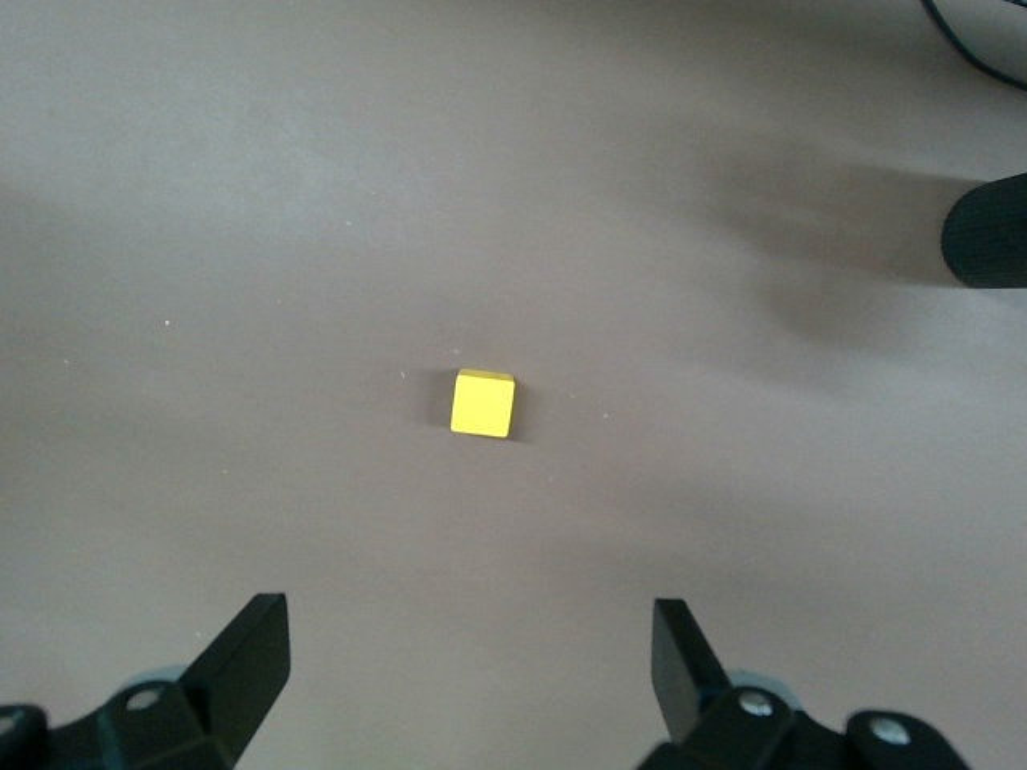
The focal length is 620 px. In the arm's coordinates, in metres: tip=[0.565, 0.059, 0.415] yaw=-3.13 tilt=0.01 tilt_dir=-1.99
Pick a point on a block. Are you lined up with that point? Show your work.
Block: at (483, 405)
Where the gripper would land: (499, 409)
Error right in the picture: about -0.013 m
Error up in the picture: about 0.004 m
Picture right, in the arm's axes = (cos(yaw), sin(yaw)) = (cos(-3.13), sin(-3.13)) = (-1.000, -0.012)
Picture up, in the arm's axes = (-sin(yaw), cos(yaw)) = (0.012, -1.000)
Move = error right * picture right + error up * picture up = -0.013 * (-1.000, -0.012) + 0.004 * (0.012, -1.000) = (0.013, -0.004) m
Target = tip + move = (0.565, 0.059) + (0.013, -0.004) = (0.578, 0.055) m
Length of the move = sqrt(0.013^2 + (-0.004)^2) = 0.014 m
Lined up (within 0.02 m)? 0.014 < 0.02, so yes
